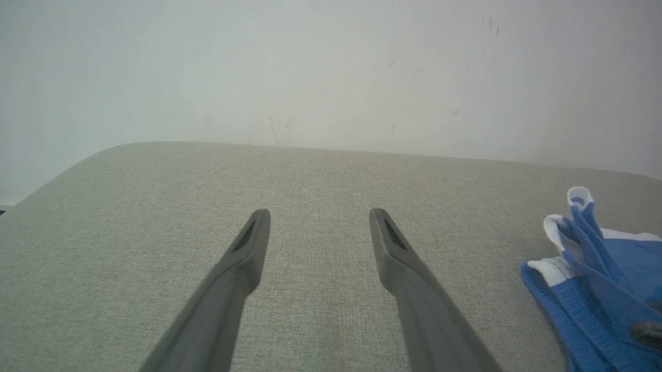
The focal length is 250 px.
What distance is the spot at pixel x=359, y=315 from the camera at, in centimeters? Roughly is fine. 18 cm from the camera.
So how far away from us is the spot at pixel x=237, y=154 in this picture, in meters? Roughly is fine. Close to 0.39 m.
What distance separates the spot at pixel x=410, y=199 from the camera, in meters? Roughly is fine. Depth: 0.29 m.
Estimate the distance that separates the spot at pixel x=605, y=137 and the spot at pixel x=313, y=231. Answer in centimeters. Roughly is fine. Around 76 cm.
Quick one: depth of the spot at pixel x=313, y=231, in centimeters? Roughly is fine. Roughly 24 cm.
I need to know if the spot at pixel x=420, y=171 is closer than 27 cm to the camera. No
